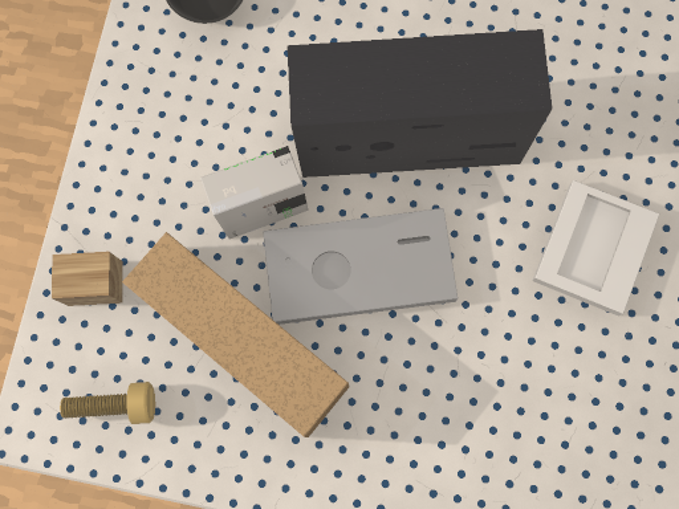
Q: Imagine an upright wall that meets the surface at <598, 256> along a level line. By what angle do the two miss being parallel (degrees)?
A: 90 deg
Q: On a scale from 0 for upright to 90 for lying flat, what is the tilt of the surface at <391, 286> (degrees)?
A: 90 deg
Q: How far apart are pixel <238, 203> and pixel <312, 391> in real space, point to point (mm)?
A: 142 millimetres
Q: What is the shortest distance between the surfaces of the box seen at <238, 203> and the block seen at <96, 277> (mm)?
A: 85 millimetres
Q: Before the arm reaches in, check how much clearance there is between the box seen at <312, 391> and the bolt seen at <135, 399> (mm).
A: 45 millimetres
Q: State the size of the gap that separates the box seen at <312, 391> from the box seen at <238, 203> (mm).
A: 29 millimetres
